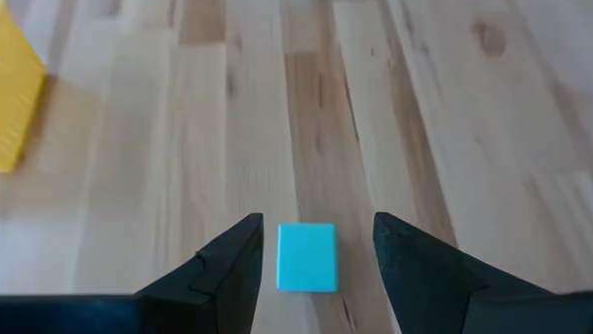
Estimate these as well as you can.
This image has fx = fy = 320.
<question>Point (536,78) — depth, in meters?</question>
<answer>About 0.23 meters.</answer>
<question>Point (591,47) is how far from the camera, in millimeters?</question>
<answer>Around 233 millimeters.</answer>
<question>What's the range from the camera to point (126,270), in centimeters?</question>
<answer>About 19 centimeters.</answer>
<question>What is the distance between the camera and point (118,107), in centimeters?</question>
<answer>I'd say 24 centimeters.</answer>
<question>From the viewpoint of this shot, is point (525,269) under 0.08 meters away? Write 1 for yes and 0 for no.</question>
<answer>0</answer>
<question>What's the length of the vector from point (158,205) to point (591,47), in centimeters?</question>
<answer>Straight line: 32 centimeters.</answer>
